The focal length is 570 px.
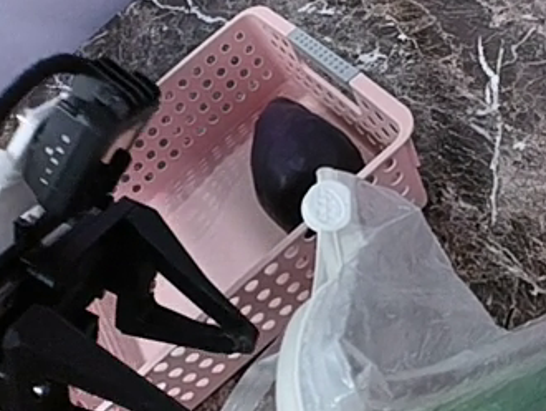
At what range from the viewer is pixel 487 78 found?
40.2cm

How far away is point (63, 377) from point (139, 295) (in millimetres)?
73

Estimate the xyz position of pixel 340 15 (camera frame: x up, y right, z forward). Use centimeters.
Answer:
(18.0, 6.1, 51.5)

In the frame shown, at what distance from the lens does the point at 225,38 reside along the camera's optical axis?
1.456 ft

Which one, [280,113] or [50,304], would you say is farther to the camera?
[280,113]

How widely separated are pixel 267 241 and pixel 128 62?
0.348 meters

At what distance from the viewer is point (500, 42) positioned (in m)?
0.414

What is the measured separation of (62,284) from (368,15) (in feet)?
1.288

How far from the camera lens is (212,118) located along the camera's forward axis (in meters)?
0.482

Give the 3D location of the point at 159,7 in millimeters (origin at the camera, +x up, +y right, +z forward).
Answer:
(250, -147, 684)

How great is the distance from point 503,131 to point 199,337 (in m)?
0.256

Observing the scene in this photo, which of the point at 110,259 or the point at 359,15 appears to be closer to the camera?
the point at 110,259

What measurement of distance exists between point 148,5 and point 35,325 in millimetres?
607

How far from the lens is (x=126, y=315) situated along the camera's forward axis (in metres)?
0.256

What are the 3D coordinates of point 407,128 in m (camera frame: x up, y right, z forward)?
(0.043, 0.074, 0.307)

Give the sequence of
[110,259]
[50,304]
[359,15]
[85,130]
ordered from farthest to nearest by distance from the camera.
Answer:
[359,15] > [110,259] > [50,304] > [85,130]

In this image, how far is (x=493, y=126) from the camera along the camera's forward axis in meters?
0.379

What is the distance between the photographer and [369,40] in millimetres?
479

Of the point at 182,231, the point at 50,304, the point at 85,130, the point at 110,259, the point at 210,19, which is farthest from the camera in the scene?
the point at 210,19

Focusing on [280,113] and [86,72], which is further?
[280,113]

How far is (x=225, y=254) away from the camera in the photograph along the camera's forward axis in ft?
1.405

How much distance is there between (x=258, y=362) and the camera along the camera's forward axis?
34.7 cm

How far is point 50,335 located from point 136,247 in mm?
67
